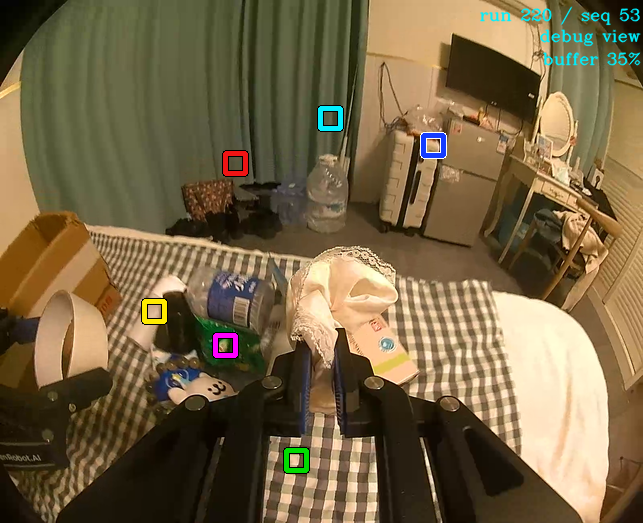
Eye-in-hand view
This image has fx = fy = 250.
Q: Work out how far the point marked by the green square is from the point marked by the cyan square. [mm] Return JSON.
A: {"value_mm": 1852}
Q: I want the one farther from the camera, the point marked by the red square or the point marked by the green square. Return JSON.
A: {"value": "point marked by the red square"}
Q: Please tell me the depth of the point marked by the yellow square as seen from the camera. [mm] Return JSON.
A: {"value_mm": 234}
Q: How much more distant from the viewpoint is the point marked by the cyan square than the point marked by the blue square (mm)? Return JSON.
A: {"value_mm": 426}
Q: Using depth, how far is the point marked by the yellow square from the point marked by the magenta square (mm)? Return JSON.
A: {"value_mm": 113}
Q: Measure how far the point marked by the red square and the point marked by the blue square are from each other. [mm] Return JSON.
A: {"value_mm": 1422}
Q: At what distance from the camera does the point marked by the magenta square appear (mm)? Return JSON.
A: {"value_mm": 200}
